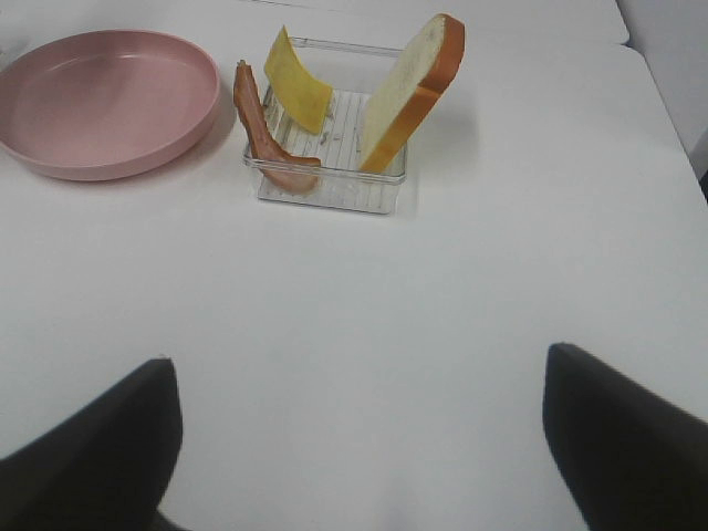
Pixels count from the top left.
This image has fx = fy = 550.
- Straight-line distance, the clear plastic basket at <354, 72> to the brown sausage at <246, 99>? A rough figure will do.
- around 17 centimetres
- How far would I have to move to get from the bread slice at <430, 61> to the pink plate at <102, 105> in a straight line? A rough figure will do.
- around 32 centimetres
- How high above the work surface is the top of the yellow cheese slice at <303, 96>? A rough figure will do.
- around 6 centimetres
